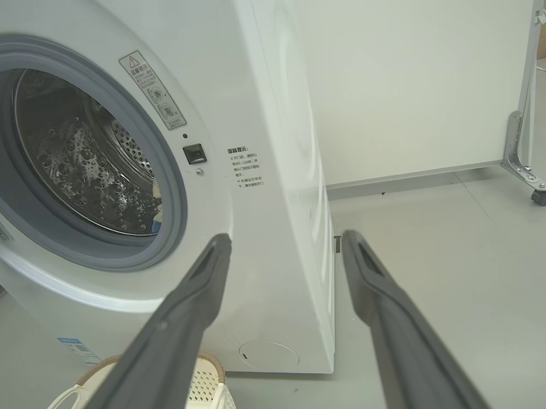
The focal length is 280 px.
Operator: Okay, the point at <219, 91> versus the caster leg seen at <541, 195>: which one's closer to the camera?
Robot: the point at <219, 91>
Operator: What is the Euclidean distance between the caster leg seen at <541, 195> and the point at <267, 200>? Roughly is fine.
Robot: approx. 90 cm
Operator: What's nearer the camera in this picture, the point at <123, 262> or the point at <186, 33>?
Robot: the point at <186, 33>
Operator: So is the point at <34, 202> further from the camera than 20 cm, would you say?
Robot: yep
Operator: Quick sanity check: the point at <267, 200> more than 10 cm out from the camera?
Robot: yep
Operator: What's the as-the-crow-flies distance from the point at <34, 202> to the point at <522, 345>? Roughly is fine.
Robot: approx. 89 cm
